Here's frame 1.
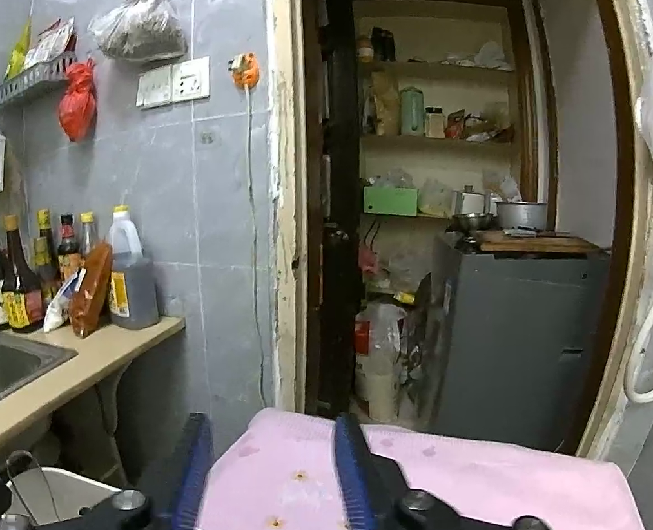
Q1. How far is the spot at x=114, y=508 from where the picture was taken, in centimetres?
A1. Estimated at 6.0 cm.

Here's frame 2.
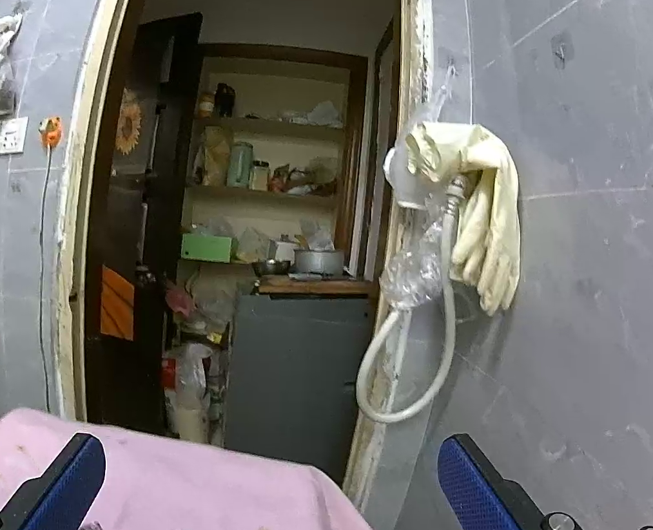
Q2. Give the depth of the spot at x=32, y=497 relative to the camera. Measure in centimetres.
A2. It's 5.7 cm away.

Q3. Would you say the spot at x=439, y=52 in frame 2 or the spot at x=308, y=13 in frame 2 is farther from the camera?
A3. The spot at x=308, y=13 in frame 2 is deeper.

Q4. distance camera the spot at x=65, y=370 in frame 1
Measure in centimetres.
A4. Around 53.8 cm.

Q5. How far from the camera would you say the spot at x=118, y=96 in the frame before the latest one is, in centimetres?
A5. 73.5 cm.

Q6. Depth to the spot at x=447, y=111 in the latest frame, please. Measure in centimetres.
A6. Close to 74.1 cm.

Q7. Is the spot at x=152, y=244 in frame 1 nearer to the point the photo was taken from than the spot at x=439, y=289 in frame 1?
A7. yep

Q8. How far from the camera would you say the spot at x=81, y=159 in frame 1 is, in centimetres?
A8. The spot at x=81, y=159 in frame 1 sits about 78.9 cm away.

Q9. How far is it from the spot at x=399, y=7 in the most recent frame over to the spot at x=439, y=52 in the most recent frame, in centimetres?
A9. About 19.5 cm, straight-line.

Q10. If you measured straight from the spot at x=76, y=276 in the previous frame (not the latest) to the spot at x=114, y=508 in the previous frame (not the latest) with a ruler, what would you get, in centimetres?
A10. Somewhere around 79.6 cm.

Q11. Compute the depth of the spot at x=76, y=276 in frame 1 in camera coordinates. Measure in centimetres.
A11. It's about 70.3 cm away.

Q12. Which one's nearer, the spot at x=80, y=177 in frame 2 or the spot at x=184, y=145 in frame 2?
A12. That's the spot at x=80, y=177 in frame 2.

